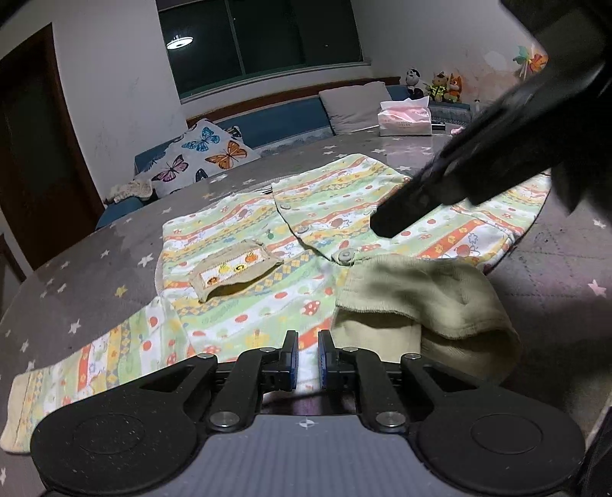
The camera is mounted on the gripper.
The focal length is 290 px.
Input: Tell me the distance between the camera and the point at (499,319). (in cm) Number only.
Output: 13.1
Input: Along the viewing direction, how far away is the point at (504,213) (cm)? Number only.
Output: 24.6
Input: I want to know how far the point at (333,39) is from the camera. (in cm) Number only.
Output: 230.8
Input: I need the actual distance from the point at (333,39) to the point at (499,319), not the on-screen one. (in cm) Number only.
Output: 331.1
